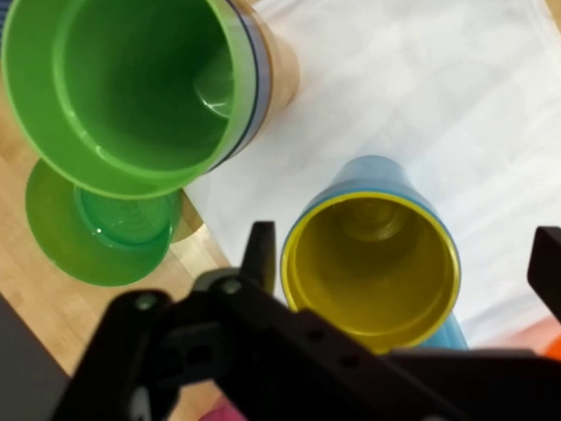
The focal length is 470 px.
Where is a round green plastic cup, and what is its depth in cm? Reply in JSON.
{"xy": [131, 72], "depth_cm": 23.5}
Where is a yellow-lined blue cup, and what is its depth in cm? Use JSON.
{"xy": [369, 262], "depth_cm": 33.1}
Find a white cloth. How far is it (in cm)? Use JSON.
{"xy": [443, 90], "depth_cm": 35.0}
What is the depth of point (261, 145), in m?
0.38
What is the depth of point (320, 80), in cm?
35.8
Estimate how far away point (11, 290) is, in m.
0.45
